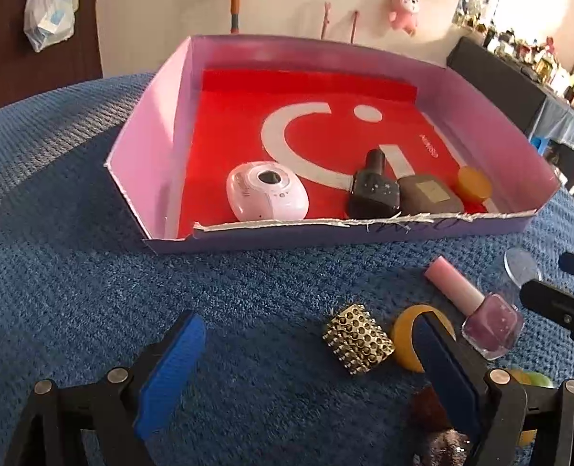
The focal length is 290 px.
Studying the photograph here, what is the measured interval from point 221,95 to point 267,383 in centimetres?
27.5

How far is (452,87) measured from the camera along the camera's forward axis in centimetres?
29.4

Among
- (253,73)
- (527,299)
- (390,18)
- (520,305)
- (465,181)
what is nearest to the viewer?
(527,299)

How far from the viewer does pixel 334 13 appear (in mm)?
1059

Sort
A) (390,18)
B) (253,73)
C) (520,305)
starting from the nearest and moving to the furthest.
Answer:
(520,305) < (253,73) < (390,18)

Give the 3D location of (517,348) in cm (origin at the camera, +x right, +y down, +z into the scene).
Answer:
(15.6, 8.0, 14.4)

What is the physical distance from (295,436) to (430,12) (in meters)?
1.69

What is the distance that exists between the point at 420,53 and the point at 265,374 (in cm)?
165.7

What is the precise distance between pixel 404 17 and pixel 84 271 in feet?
4.88

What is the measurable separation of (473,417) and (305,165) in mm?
205

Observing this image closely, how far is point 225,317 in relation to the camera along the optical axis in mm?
146

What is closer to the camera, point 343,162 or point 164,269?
point 164,269

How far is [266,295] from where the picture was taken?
15.7cm

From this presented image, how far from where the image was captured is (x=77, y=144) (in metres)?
0.22

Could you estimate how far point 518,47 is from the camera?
1029 millimetres

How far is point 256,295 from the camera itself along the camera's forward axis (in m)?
0.16

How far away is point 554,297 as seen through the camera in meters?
0.11

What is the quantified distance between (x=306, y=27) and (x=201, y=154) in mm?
1251

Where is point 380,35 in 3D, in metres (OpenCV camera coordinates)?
(0.436, -0.970, 1.150)

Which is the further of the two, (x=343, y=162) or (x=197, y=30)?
(x=197, y=30)

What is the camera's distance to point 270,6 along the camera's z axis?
1.01m

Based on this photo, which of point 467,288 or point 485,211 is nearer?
point 467,288

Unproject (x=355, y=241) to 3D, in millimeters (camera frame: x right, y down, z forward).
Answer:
(42, 5, 176)
